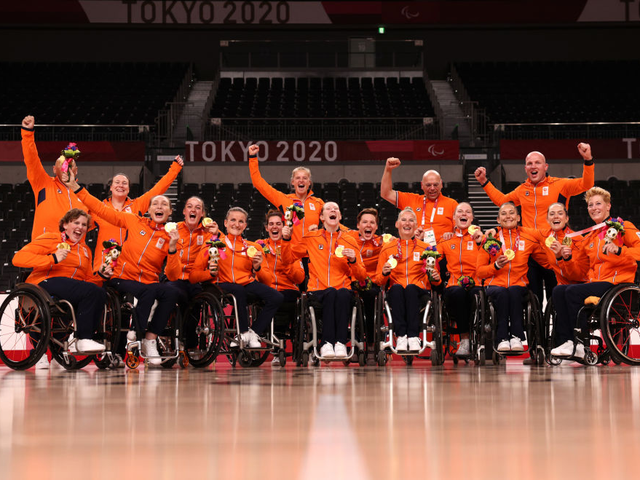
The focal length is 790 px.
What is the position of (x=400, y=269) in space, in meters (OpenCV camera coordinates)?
(0.66, 0.24, 6.38)

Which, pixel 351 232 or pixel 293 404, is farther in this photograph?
pixel 351 232

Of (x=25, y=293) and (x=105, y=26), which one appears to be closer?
(x=25, y=293)

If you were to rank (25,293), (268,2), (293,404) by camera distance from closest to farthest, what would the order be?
(293,404) → (25,293) → (268,2)

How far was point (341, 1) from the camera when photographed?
20.9 m

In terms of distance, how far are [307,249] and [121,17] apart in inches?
634

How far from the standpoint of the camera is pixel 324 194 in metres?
14.8

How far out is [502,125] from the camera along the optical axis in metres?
16.3

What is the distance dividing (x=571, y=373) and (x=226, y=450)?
11.5 ft

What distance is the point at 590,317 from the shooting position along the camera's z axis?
589cm

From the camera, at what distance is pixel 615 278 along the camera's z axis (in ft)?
19.4

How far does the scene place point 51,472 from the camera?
159 cm

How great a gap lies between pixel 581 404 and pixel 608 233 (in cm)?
325

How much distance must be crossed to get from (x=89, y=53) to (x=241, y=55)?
14.7 ft

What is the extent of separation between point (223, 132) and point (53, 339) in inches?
448

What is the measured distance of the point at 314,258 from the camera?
6.39m

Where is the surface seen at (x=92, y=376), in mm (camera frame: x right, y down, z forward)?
(-1422, 857, 4981)

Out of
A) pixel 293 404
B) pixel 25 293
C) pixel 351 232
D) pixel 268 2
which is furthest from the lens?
pixel 268 2

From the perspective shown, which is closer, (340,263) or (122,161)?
(340,263)

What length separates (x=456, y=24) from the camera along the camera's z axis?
2094cm

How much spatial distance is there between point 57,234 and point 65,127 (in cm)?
1144

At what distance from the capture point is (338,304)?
6.05 metres

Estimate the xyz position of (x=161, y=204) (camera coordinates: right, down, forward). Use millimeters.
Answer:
(-1252, -282, 6262)
